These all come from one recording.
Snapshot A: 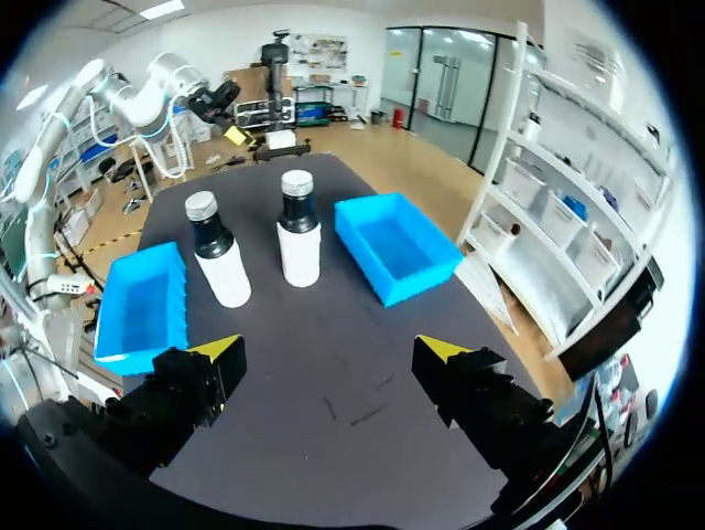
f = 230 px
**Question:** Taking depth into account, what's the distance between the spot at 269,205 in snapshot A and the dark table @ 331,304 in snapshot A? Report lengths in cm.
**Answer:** 33 centimeters

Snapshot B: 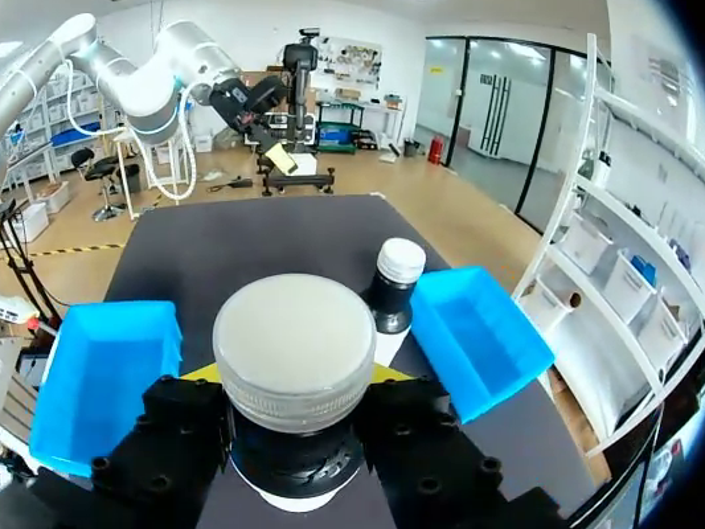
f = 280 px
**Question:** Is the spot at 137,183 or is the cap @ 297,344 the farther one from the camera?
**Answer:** The spot at 137,183

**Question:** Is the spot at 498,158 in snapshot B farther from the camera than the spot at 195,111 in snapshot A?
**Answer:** Yes

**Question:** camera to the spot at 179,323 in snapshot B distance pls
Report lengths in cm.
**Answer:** 35 centimeters

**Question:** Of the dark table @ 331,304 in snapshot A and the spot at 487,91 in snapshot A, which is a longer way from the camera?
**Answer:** The spot at 487,91 in snapshot A

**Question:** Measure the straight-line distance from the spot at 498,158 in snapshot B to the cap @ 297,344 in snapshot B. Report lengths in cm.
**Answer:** 416 centimeters

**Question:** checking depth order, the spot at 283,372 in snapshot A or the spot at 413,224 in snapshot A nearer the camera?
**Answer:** The spot at 283,372 in snapshot A

